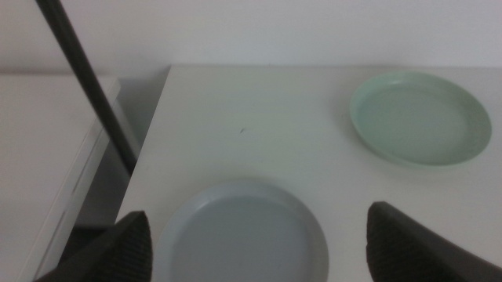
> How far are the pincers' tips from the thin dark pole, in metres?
Estimated at 0.362 meters.
